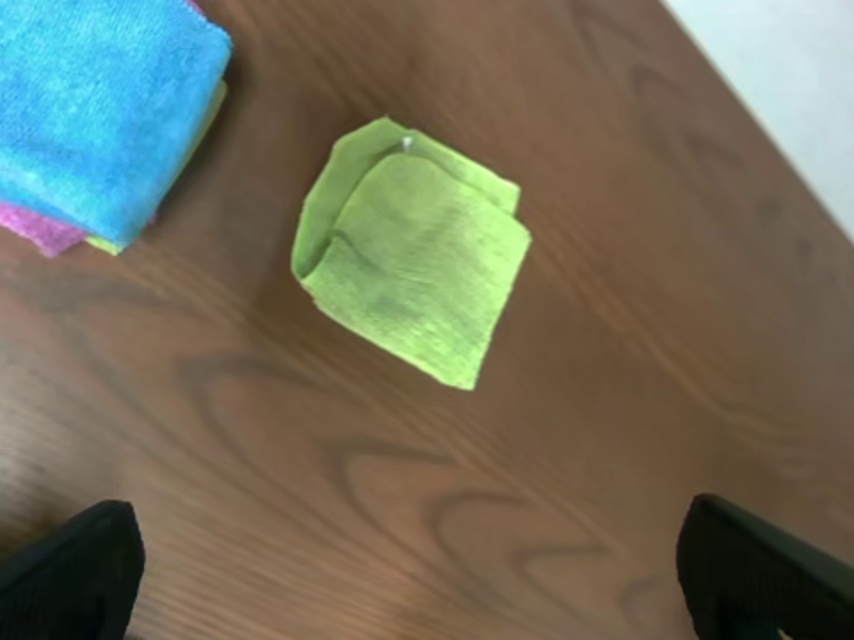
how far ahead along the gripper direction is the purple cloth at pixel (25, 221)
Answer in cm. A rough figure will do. 21
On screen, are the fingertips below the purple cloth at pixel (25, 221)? yes
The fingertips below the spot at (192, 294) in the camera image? yes
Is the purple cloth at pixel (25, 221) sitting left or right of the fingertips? left
